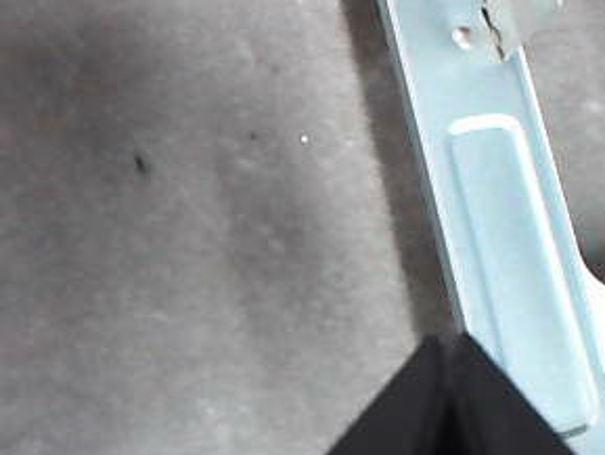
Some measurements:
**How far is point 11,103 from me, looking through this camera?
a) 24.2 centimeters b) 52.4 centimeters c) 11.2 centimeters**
a

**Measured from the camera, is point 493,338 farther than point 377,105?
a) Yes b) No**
b

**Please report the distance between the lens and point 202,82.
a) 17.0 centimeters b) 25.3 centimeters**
b

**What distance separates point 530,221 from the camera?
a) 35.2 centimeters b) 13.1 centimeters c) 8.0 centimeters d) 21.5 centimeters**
d

